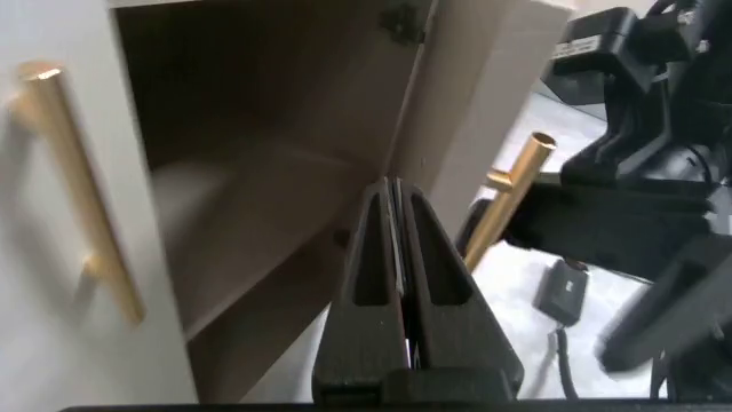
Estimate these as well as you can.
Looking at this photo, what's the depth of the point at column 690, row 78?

20.4 centimeters

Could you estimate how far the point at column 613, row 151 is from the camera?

20.1 centimeters

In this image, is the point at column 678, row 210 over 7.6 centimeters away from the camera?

Yep

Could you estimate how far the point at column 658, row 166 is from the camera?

20.2 centimeters

